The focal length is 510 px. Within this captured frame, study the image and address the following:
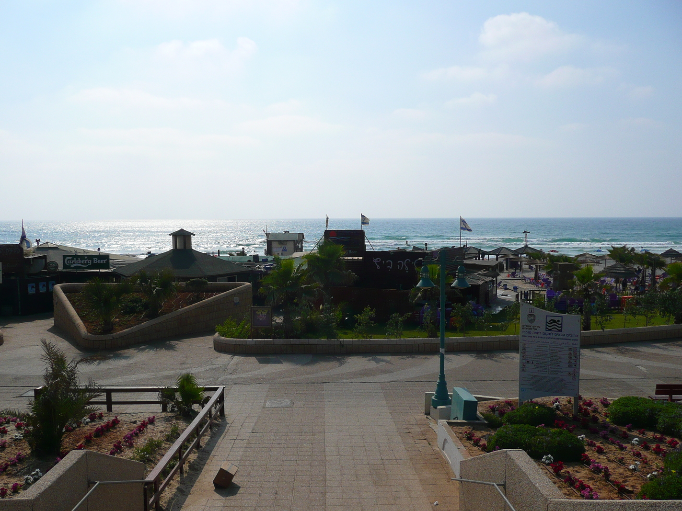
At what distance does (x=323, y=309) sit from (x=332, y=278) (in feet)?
5.72

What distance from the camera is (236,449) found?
9530mm

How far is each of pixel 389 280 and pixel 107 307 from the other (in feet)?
40.8

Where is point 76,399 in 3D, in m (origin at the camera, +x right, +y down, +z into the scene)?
(-4.25, 2.32, 8.05)

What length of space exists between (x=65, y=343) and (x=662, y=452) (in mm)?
19464

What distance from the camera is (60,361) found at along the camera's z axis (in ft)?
28.0

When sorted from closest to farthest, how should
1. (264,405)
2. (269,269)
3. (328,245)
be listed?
1. (264,405)
2. (328,245)
3. (269,269)

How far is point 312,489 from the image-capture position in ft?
25.9

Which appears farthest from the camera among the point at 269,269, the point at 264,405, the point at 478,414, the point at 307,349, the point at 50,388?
the point at 269,269

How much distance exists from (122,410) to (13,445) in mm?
3741

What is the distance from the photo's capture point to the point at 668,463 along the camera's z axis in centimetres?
686

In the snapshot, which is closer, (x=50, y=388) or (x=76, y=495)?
(x=76, y=495)

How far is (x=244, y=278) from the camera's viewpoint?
101ft

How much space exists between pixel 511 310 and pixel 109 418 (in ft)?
48.8

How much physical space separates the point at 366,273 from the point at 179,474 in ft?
56.9

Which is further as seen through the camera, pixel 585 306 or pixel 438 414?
pixel 585 306

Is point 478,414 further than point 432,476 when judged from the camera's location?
Yes

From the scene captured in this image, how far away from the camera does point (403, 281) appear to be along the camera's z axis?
24.1m

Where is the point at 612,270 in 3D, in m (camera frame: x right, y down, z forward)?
(17.98, 0.99, 34.15)

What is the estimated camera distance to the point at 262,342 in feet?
57.2

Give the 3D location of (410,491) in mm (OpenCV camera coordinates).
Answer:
(1087, 3683, 7938)

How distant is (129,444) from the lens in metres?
8.47

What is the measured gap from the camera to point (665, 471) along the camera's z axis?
6790mm
